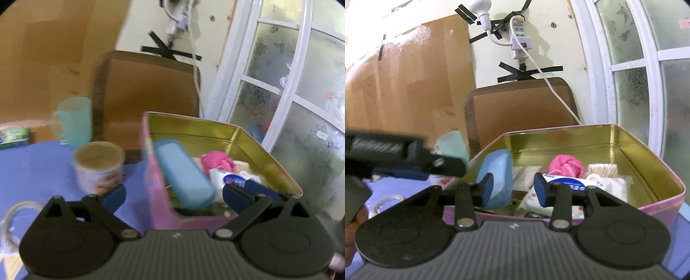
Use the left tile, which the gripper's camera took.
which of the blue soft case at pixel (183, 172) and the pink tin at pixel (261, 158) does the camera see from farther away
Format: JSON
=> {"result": "pink tin"}
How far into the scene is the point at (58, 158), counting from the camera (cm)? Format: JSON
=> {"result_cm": 26}
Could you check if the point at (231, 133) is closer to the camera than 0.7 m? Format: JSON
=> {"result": true}
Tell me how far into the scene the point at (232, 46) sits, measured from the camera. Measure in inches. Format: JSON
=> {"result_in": 20}
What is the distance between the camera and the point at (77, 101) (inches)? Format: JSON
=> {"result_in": 12}
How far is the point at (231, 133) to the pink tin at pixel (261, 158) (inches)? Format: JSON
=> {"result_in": 5}
